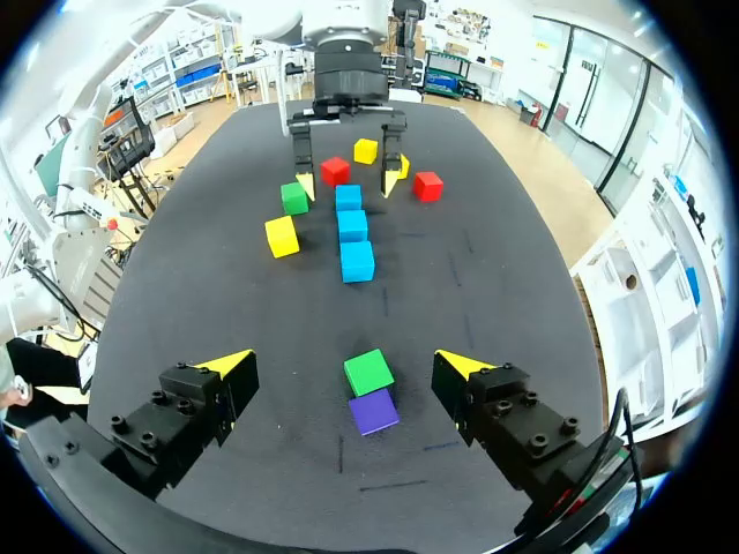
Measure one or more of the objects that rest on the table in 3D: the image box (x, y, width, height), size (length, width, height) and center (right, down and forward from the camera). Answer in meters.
blue cube: [341, 241, 34, 42], [0.030, 0.030, 0.029], [-0.012, -0.012, 0.245] m
yellow cube: [264, 216, 35, 43], [0.031, 0.031, 0.030], [-0.095, -0.042, 0.256] m

